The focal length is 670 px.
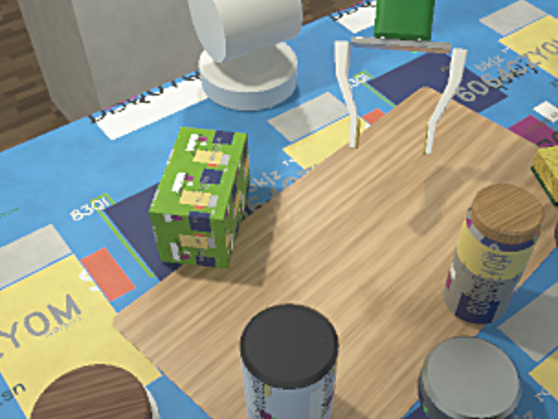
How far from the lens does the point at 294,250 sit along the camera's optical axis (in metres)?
0.691

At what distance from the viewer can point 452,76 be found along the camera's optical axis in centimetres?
62.3

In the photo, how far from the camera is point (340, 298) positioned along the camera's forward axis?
0.649 metres

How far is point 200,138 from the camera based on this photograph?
0.697 meters

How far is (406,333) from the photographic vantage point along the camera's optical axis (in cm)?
62.0

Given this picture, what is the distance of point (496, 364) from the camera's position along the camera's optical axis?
55.6cm

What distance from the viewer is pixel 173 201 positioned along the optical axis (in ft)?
2.093

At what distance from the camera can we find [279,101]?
2.784ft

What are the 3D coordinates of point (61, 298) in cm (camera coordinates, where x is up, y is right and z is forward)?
(-8.7, -20.9, 65.5)

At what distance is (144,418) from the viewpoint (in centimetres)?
42.6
